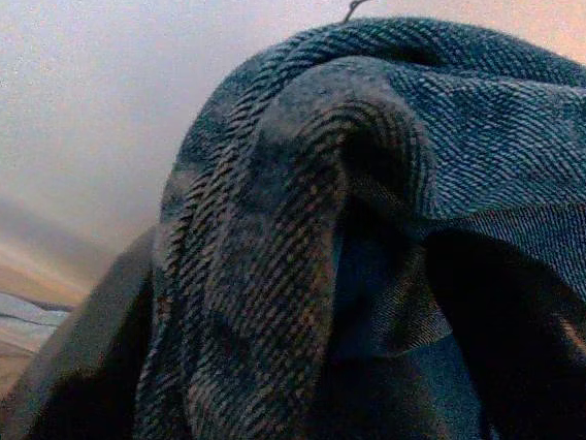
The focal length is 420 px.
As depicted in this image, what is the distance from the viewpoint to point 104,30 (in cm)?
27.8

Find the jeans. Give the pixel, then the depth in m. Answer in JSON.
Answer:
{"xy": [298, 229], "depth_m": 0.057}

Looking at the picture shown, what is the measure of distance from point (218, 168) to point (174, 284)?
1.8 centimetres

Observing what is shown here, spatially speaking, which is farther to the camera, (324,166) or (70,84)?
(70,84)

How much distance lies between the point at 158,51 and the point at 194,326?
0.913 ft

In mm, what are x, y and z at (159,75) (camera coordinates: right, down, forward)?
(-97, -105, 304)

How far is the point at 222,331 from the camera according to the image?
6.0cm

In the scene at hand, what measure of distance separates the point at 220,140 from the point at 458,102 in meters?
0.039

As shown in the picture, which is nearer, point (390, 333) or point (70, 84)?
point (390, 333)

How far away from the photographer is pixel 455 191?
0.072 m

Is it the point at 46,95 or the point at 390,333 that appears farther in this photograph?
the point at 46,95

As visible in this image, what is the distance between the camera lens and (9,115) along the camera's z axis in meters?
0.305

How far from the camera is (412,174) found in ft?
0.217

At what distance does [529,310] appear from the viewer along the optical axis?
70 millimetres

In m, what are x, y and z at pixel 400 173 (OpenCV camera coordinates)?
(0.017, -0.007, 0.065)

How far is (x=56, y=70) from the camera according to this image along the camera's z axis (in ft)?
0.949

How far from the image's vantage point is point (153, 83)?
30.7cm

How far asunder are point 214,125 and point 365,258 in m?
0.057
